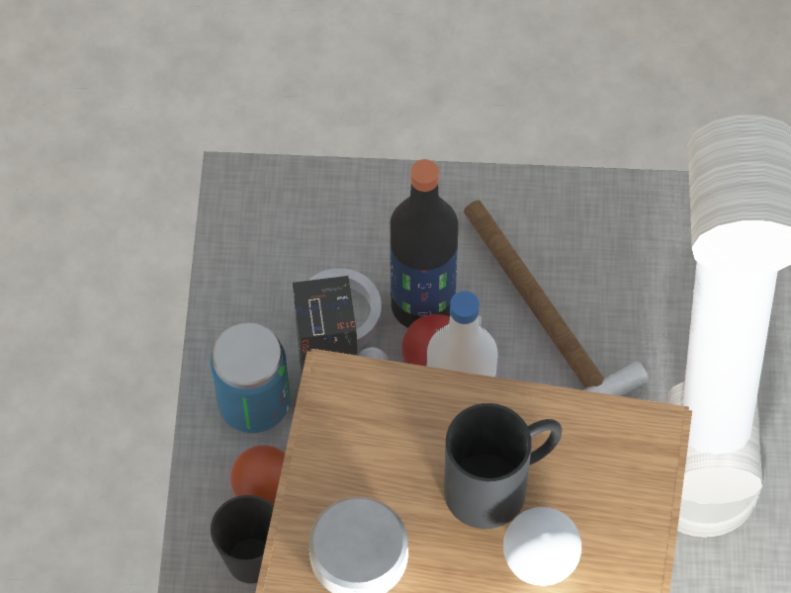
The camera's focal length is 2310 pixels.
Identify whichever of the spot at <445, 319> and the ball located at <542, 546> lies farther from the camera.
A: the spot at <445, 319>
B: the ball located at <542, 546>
A
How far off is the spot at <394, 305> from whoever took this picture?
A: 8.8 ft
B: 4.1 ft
A
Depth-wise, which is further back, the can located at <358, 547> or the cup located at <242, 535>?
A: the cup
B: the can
A
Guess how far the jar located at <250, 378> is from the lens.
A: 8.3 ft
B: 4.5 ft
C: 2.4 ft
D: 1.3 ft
A
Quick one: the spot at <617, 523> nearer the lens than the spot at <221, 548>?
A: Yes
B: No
A
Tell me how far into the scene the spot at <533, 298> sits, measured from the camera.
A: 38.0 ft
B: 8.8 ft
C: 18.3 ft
B
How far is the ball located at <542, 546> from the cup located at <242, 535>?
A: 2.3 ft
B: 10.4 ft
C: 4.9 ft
A
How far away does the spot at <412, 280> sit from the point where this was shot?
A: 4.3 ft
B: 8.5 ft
B
